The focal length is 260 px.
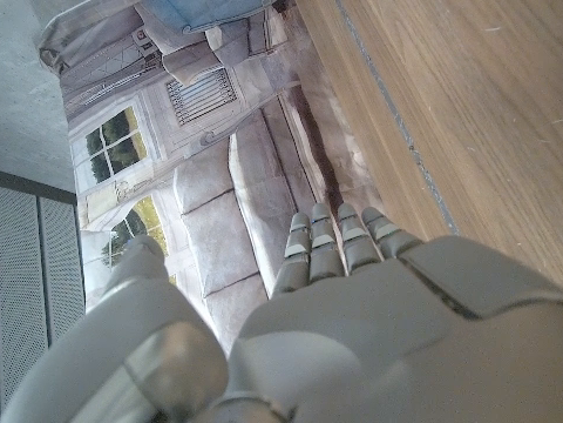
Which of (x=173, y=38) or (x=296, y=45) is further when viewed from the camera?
(x=173, y=38)

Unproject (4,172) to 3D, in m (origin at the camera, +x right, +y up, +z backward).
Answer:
(-1.354, 0.175, -1.380)

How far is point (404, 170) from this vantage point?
1.300ft

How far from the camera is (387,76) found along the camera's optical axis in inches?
13.46

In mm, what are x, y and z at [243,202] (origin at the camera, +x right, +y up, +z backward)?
(-85, 18, -606)

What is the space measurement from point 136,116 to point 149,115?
4.4 cm

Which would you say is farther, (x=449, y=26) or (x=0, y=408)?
(x=0, y=408)

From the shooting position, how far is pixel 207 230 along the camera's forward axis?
2.050 feet

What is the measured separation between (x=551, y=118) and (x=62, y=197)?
2054mm

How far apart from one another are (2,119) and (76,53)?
48.3 cm

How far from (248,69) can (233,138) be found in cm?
24.4

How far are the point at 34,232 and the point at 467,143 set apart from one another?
6.133 feet

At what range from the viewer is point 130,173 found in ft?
2.65

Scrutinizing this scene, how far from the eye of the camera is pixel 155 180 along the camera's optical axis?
708mm

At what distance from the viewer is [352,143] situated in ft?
2.10

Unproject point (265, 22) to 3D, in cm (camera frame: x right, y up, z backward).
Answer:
(-4.4, 51.5, -79.8)

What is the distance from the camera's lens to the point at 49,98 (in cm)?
111.0

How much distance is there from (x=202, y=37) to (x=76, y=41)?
1.434 feet

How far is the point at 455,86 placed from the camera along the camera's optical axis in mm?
218

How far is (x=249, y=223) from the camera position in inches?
23.40

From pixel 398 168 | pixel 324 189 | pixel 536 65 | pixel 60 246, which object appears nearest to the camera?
pixel 536 65

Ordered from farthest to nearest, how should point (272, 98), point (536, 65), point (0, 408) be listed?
point (0, 408) > point (272, 98) > point (536, 65)

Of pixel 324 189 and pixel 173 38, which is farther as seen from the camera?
pixel 173 38
